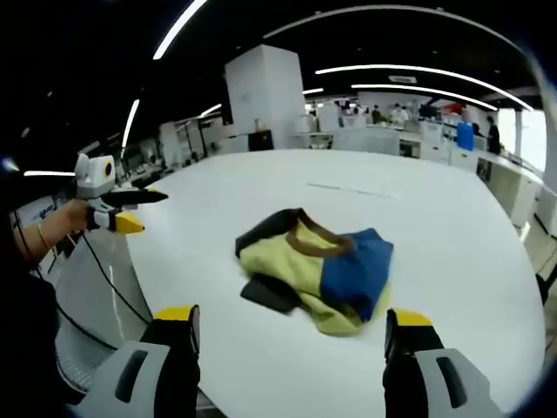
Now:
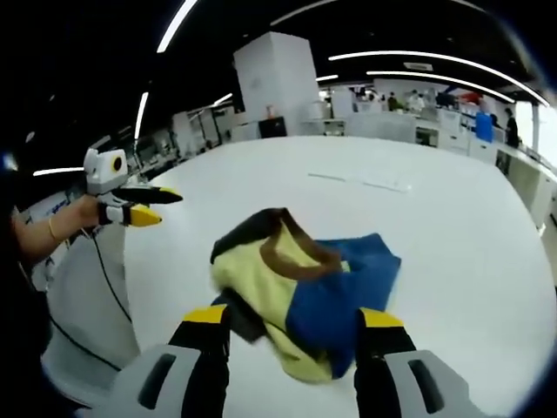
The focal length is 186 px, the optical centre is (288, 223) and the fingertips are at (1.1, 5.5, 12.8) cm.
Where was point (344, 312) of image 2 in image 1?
[363, 276]
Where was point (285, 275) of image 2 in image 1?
[312, 255]
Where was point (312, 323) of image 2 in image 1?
[340, 286]
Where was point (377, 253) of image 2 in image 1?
[375, 239]
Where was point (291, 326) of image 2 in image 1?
[324, 291]
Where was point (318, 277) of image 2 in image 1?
[338, 254]
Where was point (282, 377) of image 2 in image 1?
[317, 335]
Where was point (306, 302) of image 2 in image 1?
[333, 272]
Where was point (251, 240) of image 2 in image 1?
[271, 235]
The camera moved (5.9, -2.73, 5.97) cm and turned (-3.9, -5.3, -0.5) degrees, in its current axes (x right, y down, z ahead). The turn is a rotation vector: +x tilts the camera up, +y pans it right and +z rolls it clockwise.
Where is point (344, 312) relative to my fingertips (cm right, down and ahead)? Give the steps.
Match in image 1: (363, 276)
Lens distortion: too large to triangulate
Depth by eye ≈ 13.7 cm
Right of the camera ≈ 4.7 cm
Down from the camera ≈ 7.4 cm
Offset = (right, down, depth) - fingertips = (4.7, 7.4, 13.7) - (1.1, 5.5, 12.8) = (3.6, 1.9, 0.9) cm
Between the fingers? no
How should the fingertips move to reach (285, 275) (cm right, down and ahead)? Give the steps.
Match in image 1: (312, 255)
Lens distortion: small
Corrected for the turn = (312, 255) rotated by (3.9, 5.3, 0.5) degrees = (329, 243)
Shift in x = 329 - 285 = 44 px
Pixels from centre = 329 - 288 = 41 px
Depth = (focal length * move right - pixels from centre * move ahead) / shift = (186 * 5.9 - 41 * 5.97) / 44 = (1097.4 - 244.77) / 44 = 852.63 / 44 = 19.4 cm
Right of the camera ≈ -0.3 cm
Down from the camera ≈ 5.6 cm
Offset = (right, down, depth) - fingertips = (-0.3, 5.6, 19.4) - (1.1, 5.5, 12.8) = (-1.4, 0.1, 6.6) cm
Between the fingers? no
